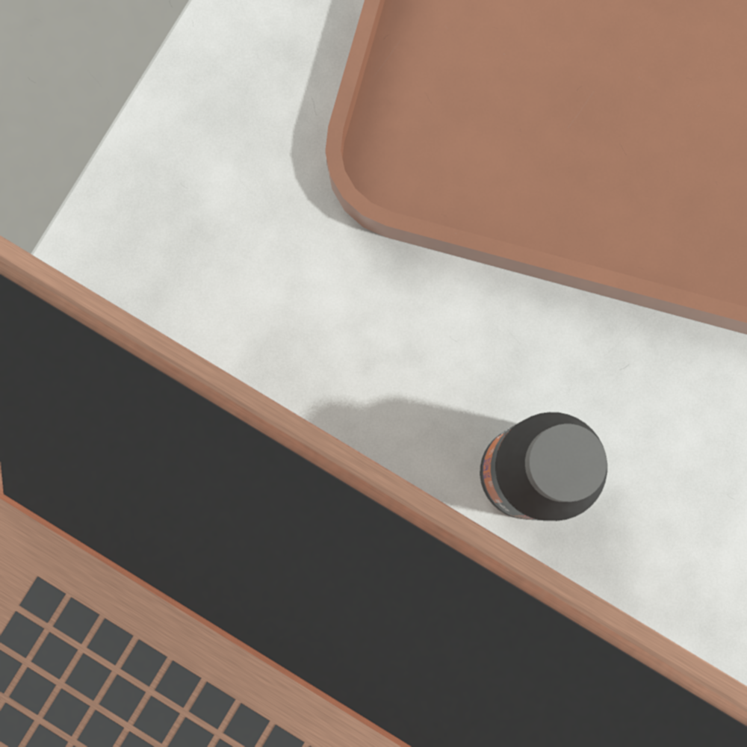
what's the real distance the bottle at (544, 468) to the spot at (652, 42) Approx. 0.264 m.
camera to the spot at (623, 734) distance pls Approx. 0.416 m.
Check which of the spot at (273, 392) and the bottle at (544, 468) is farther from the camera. The spot at (273, 392).
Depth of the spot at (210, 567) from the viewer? Approx. 0.490 m.
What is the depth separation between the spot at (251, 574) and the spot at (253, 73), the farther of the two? Approx. 0.121 m.
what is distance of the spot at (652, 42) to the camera Approx. 0.594 m.
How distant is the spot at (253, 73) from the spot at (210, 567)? Approx. 0.258 m.
